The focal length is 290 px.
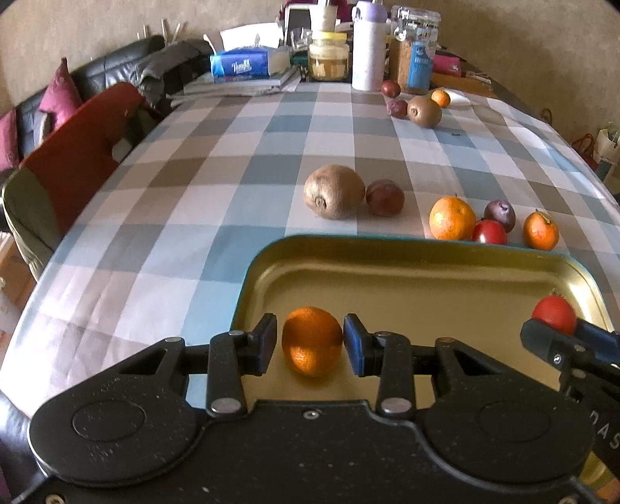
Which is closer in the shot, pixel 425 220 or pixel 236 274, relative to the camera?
pixel 236 274

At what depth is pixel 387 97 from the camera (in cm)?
49.2

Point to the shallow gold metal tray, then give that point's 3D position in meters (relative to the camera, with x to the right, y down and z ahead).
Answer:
(426,272), at (0.091, 0.016, 0.219)

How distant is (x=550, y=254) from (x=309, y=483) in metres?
0.266

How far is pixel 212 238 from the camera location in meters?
0.258

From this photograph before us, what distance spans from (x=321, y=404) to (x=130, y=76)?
938mm

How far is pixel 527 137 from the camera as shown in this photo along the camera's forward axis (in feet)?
1.358

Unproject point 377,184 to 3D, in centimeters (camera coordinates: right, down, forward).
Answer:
(5.9, -6.3, 25.5)

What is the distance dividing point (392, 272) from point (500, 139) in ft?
1.263

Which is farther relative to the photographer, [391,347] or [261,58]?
[261,58]

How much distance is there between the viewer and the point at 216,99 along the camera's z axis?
511 millimetres

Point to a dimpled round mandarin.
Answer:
[311, 342]

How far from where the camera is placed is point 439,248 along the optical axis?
0.207 meters

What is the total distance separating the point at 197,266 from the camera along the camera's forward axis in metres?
0.236

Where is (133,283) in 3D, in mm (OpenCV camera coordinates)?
(-162, 27, 225)

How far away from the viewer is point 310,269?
22.3 centimetres

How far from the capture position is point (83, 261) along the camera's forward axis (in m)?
0.242

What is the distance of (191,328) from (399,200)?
20.8 cm

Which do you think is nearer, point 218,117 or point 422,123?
point 422,123
